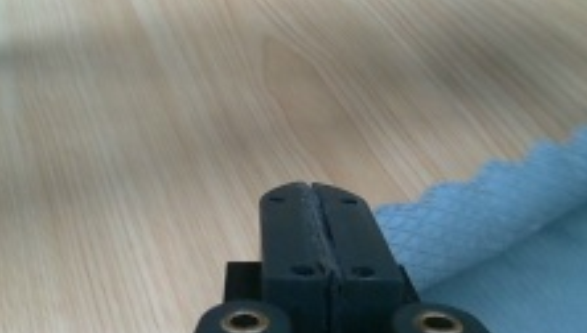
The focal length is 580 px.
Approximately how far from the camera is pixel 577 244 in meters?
0.18

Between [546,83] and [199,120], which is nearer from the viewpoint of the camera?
[199,120]

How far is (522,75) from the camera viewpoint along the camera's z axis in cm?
24.2

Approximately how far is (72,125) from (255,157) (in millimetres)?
68

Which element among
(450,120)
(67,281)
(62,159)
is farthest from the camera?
(450,120)

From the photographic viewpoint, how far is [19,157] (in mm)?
195

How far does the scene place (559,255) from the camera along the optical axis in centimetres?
18.1

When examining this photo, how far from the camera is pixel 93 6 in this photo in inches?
10.18

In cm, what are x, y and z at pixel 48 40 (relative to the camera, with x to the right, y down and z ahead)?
(-10.3, -5.3, 24.0)

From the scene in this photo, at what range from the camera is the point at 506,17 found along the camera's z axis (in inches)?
10.62

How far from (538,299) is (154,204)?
121mm

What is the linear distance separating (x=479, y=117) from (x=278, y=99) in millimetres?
76

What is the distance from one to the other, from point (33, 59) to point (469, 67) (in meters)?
0.18

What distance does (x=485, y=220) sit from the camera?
0.17 metres

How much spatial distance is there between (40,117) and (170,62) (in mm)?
56

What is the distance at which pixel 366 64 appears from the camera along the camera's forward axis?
0.789 feet

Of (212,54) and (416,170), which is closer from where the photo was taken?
(416,170)

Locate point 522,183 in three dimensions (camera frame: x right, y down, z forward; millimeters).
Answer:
(71, 6, 184)

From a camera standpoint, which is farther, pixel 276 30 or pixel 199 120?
pixel 276 30

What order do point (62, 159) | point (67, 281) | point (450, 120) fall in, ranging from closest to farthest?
point (67, 281)
point (62, 159)
point (450, 120)

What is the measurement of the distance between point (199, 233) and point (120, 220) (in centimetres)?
2.6

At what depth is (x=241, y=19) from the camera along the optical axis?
0.26 m

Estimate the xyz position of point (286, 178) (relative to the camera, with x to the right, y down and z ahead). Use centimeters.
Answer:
(-0.2, 0.4, 19.6)
